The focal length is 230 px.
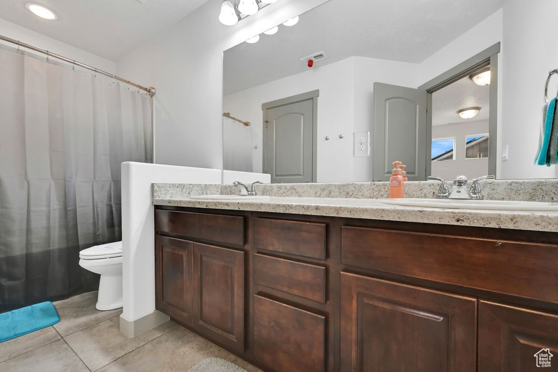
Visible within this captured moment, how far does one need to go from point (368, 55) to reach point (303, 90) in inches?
16.5

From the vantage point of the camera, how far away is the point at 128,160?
2248mm

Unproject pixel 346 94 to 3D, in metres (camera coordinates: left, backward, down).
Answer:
(-0.40, -1.39, -0.55)

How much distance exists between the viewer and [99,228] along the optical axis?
208cm

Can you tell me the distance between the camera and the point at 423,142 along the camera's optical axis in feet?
3.92

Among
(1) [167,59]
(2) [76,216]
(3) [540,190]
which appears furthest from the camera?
(1) [167,59]

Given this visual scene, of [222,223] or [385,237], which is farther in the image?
[222,223]

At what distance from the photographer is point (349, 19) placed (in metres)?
1.37

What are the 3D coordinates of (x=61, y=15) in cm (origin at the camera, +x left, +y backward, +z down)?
(193, -207, -151)

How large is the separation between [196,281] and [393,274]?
38.7 inches

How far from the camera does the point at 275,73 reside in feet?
5.44

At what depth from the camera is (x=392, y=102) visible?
1.27 m

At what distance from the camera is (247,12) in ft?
5.52

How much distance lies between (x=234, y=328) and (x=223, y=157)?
1.28m

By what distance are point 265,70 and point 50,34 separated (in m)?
2.34

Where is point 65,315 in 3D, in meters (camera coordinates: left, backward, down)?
(1.51, -1.65, 0.91)

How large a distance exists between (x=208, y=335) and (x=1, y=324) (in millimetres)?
1466

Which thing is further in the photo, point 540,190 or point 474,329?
point 540,190

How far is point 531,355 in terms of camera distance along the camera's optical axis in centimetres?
56

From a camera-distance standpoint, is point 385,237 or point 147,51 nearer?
point 385,237

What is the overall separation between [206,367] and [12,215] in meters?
1.77

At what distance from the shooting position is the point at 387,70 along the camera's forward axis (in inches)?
50.9

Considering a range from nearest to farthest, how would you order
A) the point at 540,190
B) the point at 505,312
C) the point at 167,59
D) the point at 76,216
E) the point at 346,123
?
the point at 505,312 < the point at 540,190 < the point at 346,123 < the point at 76,216 < the point at 167,59
